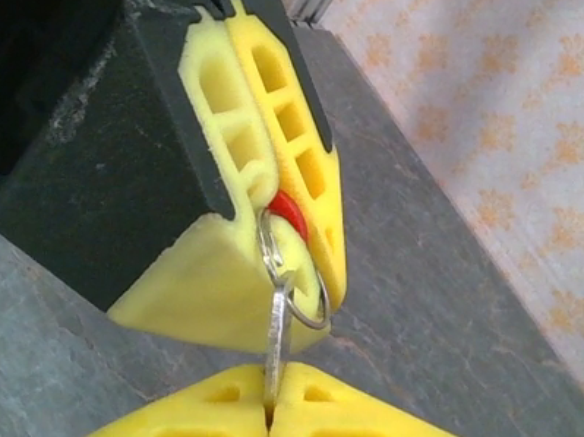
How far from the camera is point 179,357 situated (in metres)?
0.427

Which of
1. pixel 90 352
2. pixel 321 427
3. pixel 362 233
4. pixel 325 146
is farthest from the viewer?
pixel 362 233

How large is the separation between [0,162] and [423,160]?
0.705 m

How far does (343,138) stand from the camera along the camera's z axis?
2.316ft

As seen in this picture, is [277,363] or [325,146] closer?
[277,363]

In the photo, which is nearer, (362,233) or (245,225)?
(245,225)

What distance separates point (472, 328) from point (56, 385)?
417mm

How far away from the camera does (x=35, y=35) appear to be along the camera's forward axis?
0.099 m

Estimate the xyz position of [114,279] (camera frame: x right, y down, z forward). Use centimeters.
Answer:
(-3.2, 1.1, 10.3)

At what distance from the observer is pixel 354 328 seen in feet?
1.741

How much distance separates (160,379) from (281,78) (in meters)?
0.337

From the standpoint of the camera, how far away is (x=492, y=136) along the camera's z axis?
70.0 cm

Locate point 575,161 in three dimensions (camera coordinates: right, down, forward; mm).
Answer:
(310, -63, 632)

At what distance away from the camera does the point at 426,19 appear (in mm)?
753

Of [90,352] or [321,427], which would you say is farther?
[90,352]

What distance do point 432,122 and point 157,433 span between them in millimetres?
737

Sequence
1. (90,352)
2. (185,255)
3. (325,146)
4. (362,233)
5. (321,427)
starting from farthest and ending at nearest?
(362,233) > (90,352) > (325,146) > (185,255) > (321,427)

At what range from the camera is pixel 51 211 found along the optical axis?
0.339 feet

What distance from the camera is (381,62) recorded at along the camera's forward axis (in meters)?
0.818

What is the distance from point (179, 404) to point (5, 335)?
0.346m

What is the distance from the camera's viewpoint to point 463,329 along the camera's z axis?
0.603 meters

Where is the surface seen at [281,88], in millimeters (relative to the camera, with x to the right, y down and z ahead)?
(-2, -28, 120)

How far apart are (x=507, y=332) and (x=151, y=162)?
0.616 metres
